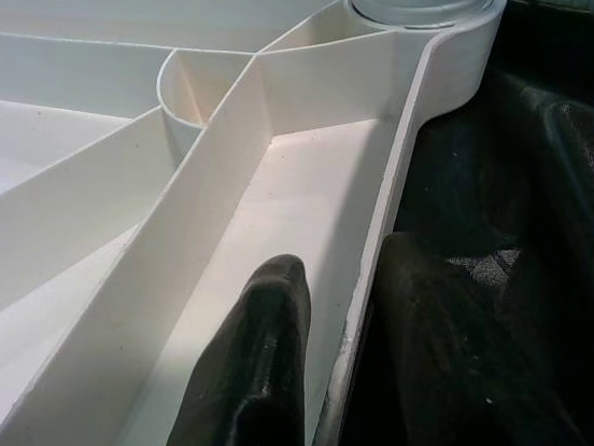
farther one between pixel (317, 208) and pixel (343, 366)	pixel (317, 208)
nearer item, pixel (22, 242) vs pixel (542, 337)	pixel (542, 337)
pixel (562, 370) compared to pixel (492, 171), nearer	pixel (562, 370)
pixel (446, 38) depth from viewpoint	14.5 centimetres
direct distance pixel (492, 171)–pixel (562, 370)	6.5 centimetres
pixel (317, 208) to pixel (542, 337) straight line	7.9 centimetres
